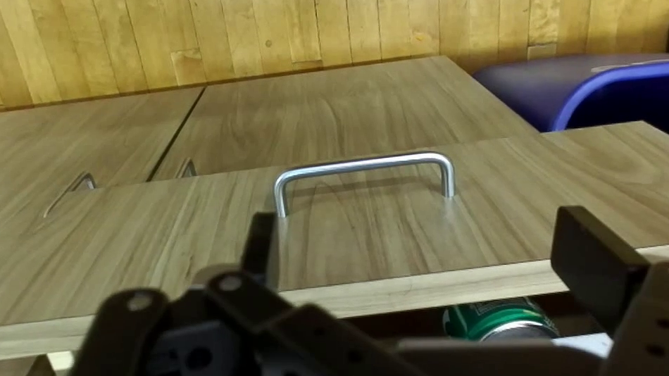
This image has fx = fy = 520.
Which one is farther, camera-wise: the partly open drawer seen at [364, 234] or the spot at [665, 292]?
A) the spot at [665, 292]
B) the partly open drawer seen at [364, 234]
B) the partly open drawer seen at [364, 234]
